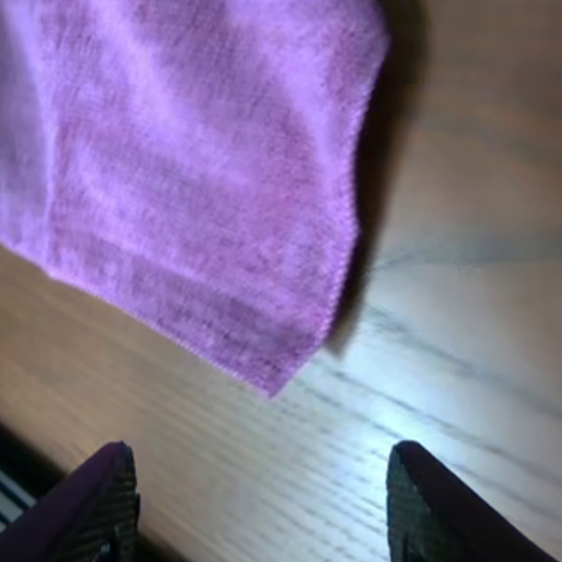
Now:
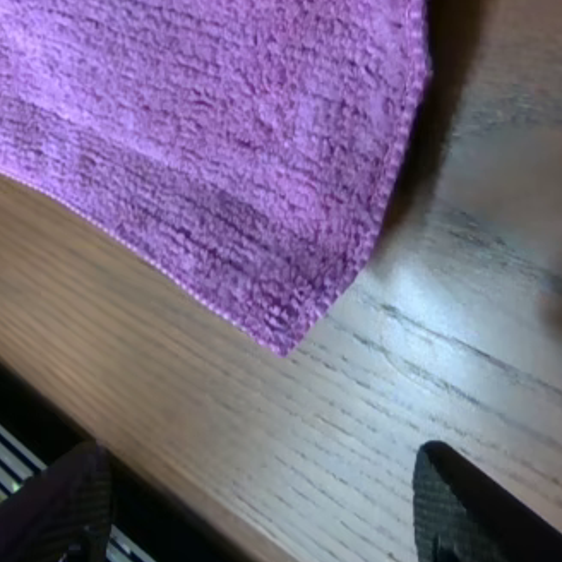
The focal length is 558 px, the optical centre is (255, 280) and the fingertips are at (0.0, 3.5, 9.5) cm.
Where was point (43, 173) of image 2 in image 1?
[103, 285]
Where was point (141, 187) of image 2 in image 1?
[176, 295]
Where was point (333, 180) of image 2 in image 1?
[303, 291]
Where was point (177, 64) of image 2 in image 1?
[209, 220]
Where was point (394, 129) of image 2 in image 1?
[338, 262]
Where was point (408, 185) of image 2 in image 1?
[348, 296]
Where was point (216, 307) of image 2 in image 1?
[228, 369]
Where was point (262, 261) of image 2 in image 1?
[259, 339]
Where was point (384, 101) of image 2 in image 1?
[332, 247]
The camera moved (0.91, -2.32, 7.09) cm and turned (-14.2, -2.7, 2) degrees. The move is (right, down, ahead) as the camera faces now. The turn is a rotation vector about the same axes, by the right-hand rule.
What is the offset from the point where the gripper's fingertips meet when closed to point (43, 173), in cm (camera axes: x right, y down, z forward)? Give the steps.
In image 1: (103, 285)
Lens distortion: small
With the camera's turn undone = (103, 285) rotated by (14.2, 2.7, -2) degrees = (125, 150)
Shift in x = 125 - 43 = 82 px
Pixels from centre = 125 - 255 = -130 px
Depth = (focal length * move right - pixels from centre * move ahead) / shift = (558 * 0.91 - (-130) * 7.09) / 82 = (507.78 - (-921.7)) / 82 = 1429.48 / 82 = 17.4 cm
Right of the camera = (x - centre x) * depth / focal length = (43 - 255) * 17.4 / 558 = -6.6 cm
Down from the camera = (y - centre y) * depth / focal length = (173 - 280) * 17.4 / 558 = -3.3 cm
From the fingertips = (right, down, depth) - fingertips = (-6.6, -3.3, 17.4) - (0.0, 3.5, 9.5) = (-6.6, -6.8, 7.9) cm
Between the fingers? no
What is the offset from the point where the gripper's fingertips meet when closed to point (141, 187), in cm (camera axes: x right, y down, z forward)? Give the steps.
In image 1: (176, 295)
Lens distortion: small
With the camera's turn undone = (176, 295) rotated by (14.2, 2.7, -2) degrees = (199, 157)
Shift in x = 199 - 141 = 58 px
Pixels from centre = 199 - 255 = -56 px
Depth = (focal length * move right - pixels from centre * move ahead) / shift = (558 * 0.91 - (-56) * 7.09) / 58 = (507.78 - (-397.04)) / 58 = 904.82 / 58 = 15.6 cm
Right of the camera = (x - centre x) * depth / focal length = (141 - 255) * 15.6 / 558 = -3.2 cm
Down from the camera = (y - centre y) * depth / focal length = (187 - 280) * 15.6 / 558 = -2.6 cm
From the fingertips = (right, down, depth) - fingertips = (-3.2, -2.6, 15.6) - (0.0, 3.5, 9.5) = (-3.2, -6.1, 6.1) cm
Between the fingers? no
